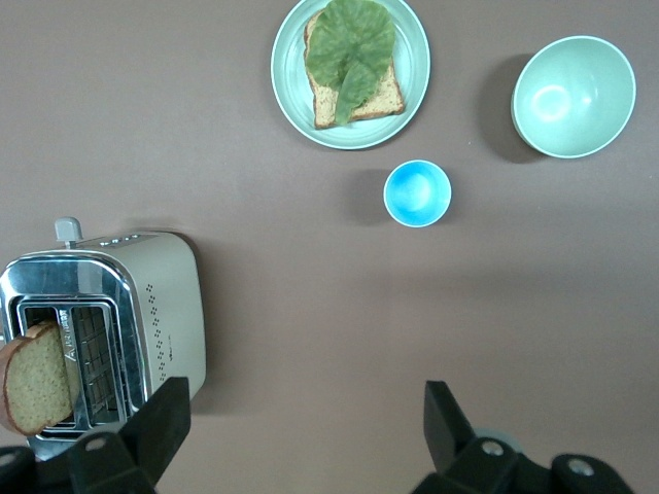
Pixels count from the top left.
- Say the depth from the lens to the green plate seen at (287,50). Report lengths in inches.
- About 19.9 in
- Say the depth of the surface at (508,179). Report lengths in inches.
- About 20.8 in
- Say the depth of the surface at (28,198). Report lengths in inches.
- About 22.7 in
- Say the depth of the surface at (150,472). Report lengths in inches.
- About 4.8 in
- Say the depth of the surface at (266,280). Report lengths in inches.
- About 22.7 in
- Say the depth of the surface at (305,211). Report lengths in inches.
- About 21.8 in
